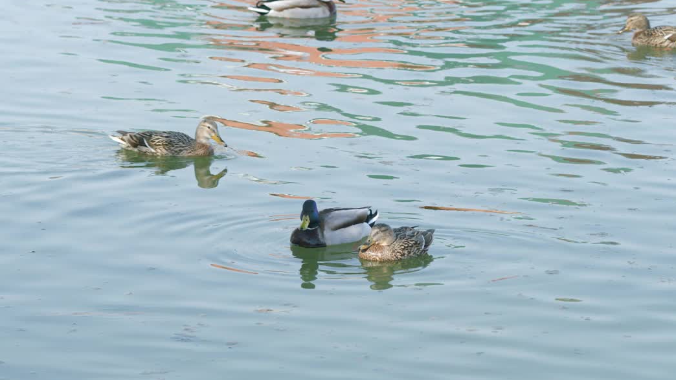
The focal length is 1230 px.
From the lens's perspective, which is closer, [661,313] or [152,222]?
[661,313]

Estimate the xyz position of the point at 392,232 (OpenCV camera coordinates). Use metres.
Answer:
(0.48, 0.37, 10.84)

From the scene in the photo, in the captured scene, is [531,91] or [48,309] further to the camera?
[531,91]

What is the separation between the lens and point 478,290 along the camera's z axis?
33.3ft

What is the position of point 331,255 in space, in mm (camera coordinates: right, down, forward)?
(-64, 616, 11547)

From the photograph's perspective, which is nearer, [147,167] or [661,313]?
[661,313]

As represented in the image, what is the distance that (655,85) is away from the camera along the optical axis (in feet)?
62.0

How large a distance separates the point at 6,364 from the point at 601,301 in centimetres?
465

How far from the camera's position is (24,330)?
9332 mm

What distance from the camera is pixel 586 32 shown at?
22.8 m

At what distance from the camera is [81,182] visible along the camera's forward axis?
1362 cm

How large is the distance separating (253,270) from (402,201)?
7.76 ft

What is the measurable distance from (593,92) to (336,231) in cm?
770

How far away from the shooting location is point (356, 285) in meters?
10.6

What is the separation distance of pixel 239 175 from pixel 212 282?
3.83 m

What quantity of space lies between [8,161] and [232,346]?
20.3 ft

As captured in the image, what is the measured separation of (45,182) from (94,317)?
4261 mm

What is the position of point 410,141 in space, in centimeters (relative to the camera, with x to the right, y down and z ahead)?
(90, -60, 1519)

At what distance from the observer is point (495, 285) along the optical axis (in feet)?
33.6

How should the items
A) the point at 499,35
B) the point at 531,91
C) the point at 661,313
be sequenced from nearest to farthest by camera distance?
1. the point at 661,313
2. the point at 531,91
3. the point at 499,35

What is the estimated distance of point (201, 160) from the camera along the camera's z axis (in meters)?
14.9

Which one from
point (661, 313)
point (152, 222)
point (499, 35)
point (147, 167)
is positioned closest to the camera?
point (661, 313)

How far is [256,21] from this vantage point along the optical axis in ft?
82.1
